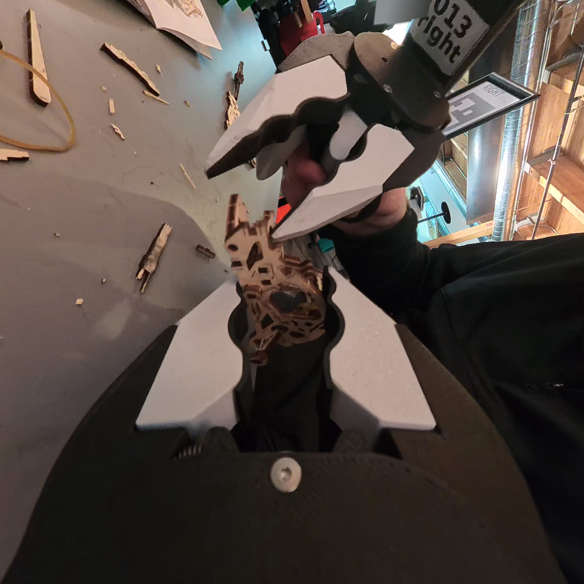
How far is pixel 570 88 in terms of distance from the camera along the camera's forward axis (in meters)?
3.033

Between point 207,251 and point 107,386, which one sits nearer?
point 107,386

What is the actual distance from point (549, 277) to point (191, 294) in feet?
1.175

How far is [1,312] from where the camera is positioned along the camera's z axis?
0.308ft

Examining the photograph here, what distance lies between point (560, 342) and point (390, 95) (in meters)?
0.277

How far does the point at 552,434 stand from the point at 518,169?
5.196 m

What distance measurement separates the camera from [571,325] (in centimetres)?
25.1

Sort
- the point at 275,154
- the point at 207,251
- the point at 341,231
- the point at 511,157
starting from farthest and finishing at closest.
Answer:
the point at 511,157, the point at 341,231, the point at 207,251, the point at 275,154

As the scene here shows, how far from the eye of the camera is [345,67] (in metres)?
0.148

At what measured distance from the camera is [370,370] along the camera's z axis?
2.95 inches

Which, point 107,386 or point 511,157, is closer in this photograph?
point 107,386

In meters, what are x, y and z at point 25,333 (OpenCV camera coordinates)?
(-0.105, 0.017, 0.098)

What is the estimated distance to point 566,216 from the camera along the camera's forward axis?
12.945 ft

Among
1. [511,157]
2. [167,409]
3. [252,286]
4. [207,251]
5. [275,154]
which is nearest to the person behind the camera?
[167,409]

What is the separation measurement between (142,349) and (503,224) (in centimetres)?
587.3

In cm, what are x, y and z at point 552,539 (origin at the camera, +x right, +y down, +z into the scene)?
(19.4, 18.4, 19.1)

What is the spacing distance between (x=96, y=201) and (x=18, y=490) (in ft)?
0.429

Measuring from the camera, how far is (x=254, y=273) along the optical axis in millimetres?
110

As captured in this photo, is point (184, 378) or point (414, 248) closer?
point (184, 378)

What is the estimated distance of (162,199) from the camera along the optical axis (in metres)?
0.183

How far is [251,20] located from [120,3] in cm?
48.9

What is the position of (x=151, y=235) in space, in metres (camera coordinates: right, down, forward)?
(-0.093, -0.037, 0.167)

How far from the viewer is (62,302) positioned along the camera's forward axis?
0.112 meters
